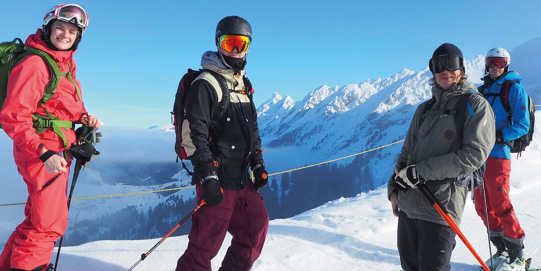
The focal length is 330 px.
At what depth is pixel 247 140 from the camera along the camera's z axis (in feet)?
9.85

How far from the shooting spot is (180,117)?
280 cm

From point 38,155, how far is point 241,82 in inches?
66.4

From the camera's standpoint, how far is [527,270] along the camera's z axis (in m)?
3.91

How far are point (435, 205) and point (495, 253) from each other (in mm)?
2608

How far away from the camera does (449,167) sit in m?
2.44

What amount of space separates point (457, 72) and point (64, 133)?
132 inches

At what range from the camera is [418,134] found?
2.92 meters

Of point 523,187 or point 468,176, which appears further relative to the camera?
point 523,187

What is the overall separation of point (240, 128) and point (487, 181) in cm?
322

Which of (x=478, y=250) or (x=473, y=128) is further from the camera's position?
(x=478, y=250)

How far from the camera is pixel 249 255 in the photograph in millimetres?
3190

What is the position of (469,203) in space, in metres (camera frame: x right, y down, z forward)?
(4.39, 1.51, 6.94)

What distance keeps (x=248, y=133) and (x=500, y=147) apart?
3168 mm

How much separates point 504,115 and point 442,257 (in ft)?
8.40

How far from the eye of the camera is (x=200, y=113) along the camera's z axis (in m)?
2.67

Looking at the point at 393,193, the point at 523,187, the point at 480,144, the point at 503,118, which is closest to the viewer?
the point at 480,144

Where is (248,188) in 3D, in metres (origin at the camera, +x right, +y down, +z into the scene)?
(-0.21, 0.52, 3.18)

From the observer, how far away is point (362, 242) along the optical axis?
4.70 metres

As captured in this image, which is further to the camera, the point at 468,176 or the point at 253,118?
the point at 253,118

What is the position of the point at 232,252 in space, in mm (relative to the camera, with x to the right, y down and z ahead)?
(-378, 1176, 3261)

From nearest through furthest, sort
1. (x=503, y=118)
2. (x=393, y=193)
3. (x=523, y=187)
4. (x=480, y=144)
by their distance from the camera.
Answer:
(x=480, y=144), (x=393, y=193), (x=503, y=118), (x=523, y=187)

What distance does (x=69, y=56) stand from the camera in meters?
2.86
